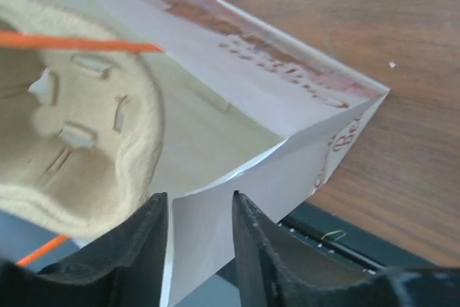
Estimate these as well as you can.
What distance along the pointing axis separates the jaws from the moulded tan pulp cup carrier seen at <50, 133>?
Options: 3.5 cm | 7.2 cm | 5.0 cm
5.0 cm

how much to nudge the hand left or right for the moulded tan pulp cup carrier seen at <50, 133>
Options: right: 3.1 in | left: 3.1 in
left: 3.1 in

